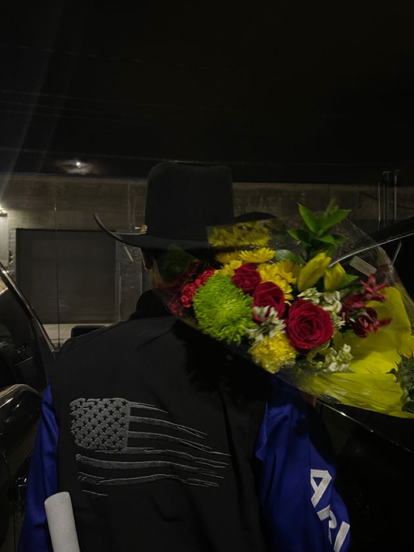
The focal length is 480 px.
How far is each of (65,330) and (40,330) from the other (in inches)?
194

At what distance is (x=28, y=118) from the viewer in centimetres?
569

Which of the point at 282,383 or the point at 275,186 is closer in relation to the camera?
the point at 282,383

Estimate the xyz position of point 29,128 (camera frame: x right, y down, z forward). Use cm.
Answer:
(-219, -182, 599)

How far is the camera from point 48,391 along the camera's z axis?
3.12 feet

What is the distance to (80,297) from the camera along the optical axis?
7.55m

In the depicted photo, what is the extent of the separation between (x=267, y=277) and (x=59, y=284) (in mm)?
7166

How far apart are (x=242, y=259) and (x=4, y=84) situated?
4.85 meters

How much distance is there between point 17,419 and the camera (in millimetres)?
1492

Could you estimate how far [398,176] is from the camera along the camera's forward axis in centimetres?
793

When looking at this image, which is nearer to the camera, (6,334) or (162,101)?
(6,334)

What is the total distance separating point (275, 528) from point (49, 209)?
7.40 meters

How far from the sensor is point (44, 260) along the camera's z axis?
7708mm

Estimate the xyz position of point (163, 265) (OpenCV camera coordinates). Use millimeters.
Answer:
(-90, -21, 992)

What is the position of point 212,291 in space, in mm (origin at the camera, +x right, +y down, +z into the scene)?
(10, 26, 813)

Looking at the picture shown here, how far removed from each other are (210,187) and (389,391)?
62cm

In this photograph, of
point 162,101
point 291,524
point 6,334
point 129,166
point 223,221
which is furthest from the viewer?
point 129,166

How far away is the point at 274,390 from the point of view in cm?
89

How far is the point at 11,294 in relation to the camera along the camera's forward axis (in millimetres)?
2178

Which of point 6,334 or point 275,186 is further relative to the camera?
point 275,186

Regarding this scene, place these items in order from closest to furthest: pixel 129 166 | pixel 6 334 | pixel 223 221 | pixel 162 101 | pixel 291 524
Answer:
pixel 291 524, pixel 223 221, pixel 6 334, pixel 162 101, pixel 129 166

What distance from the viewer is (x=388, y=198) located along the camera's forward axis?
8.03 meters

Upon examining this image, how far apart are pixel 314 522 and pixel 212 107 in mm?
5099
